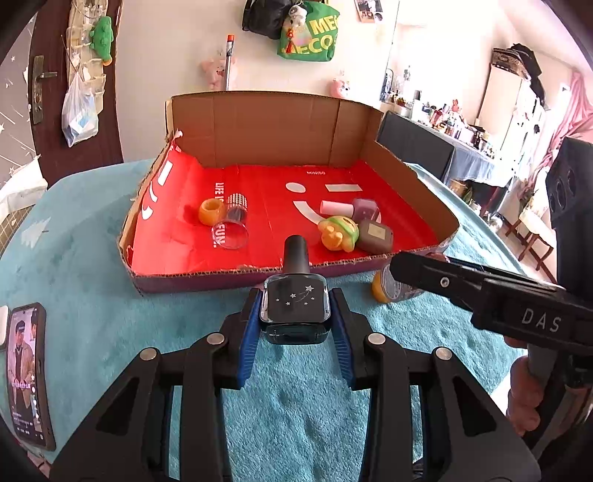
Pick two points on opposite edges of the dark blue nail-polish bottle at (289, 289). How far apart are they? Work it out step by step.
True size: about 3.3 cm
Endpoints: (263, 291), (328, 288)
Size in the image = sqrt((328 - 263)^2 + (291 - 288)^2) = 65 px
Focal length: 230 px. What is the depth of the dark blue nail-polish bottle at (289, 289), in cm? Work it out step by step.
Depth = focal length * true size / size in the image = 230 * 3.3 / 65 = 11.7 cm
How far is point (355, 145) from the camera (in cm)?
41.4
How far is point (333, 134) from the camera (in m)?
0.387
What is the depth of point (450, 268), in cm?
9.7
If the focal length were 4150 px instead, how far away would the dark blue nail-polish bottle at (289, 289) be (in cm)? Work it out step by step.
Depth = focal length * true size / size in the image = 4150 * 3.3 / 65 = 210.7 cm
